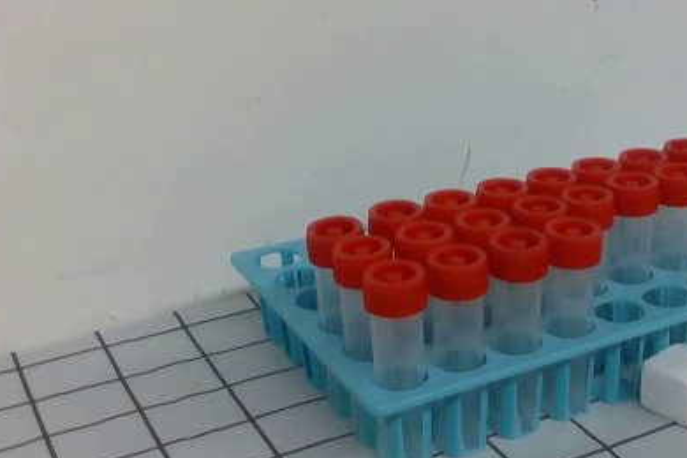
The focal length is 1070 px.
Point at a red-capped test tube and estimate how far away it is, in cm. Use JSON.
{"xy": [326, 229], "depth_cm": 55.5}
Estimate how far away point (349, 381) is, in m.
0.522
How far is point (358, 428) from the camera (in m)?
0.564
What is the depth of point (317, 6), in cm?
69.7
